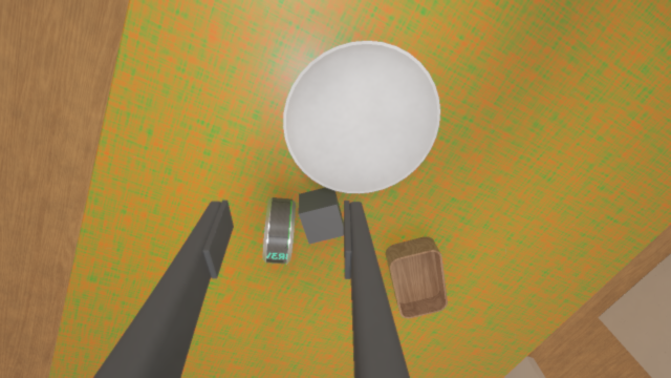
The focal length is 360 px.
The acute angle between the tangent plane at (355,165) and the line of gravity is 56°.
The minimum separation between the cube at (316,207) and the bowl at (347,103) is 13 millimetres.
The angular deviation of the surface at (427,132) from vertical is 32°.
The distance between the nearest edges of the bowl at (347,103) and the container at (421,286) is 126 millimetres.
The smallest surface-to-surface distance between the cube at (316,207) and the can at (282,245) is 4 millimetres.
